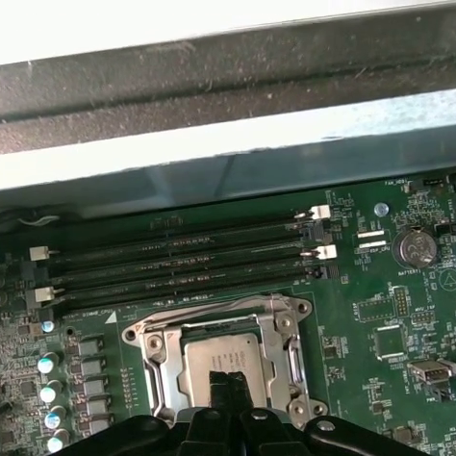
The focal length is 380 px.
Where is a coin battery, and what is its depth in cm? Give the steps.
Pixel: (418, 248)
Edges: (393, 248), (437, 248)
Size in pixels = 437 - 393 = 44 px
Actual size ≈ 2.3 cm
Depth = focal length * actual size / size in pixels = 380 * 2.3 / 44 = 19.9 cm
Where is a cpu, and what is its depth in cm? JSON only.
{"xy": [219, 360], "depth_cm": 19.7}
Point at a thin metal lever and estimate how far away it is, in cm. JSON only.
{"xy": [186, 324], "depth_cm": 20.1}
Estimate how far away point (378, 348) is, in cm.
20.8
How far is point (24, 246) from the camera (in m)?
0.204
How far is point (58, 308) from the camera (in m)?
0.199
